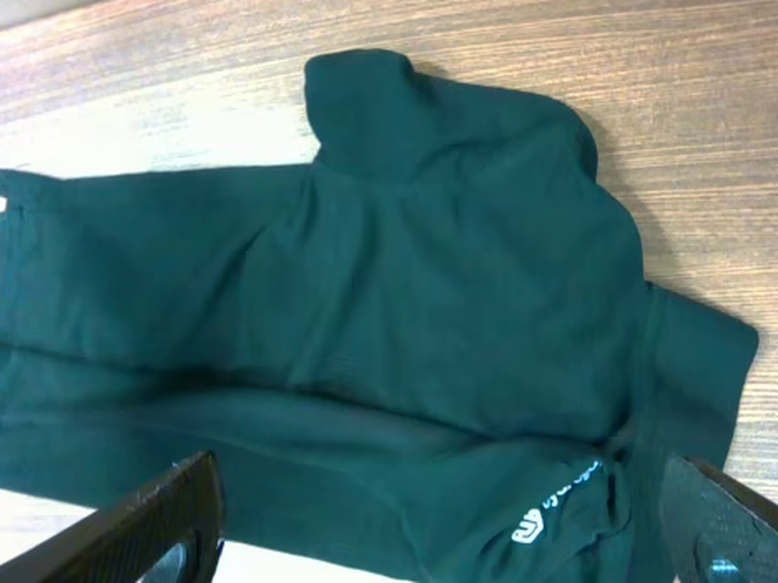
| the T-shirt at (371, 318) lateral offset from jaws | 2 inches to the left |
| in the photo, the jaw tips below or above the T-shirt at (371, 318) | below |
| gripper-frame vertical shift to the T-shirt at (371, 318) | 4 inches down |
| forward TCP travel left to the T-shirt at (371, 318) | 10 inches |
